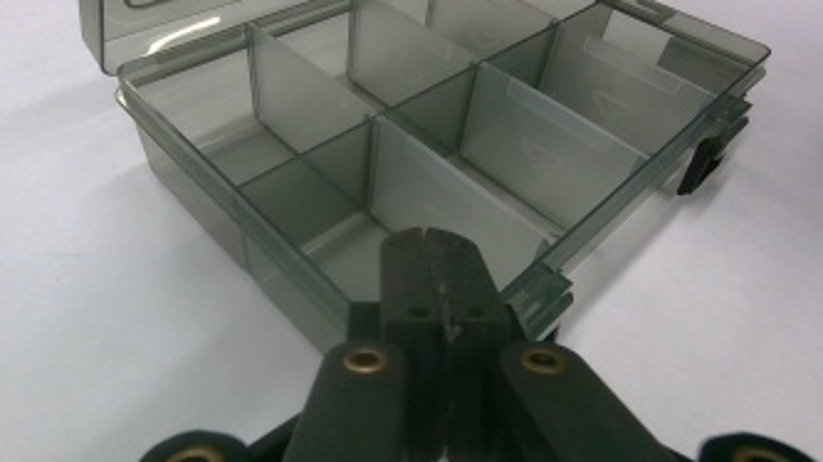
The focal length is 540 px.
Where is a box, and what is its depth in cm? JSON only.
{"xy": [376, 90], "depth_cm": 22.3}
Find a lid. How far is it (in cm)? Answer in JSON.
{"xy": [154, 8], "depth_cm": 15.1}
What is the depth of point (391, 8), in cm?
19.8
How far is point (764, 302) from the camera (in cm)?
17.5
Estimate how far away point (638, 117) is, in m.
0.20
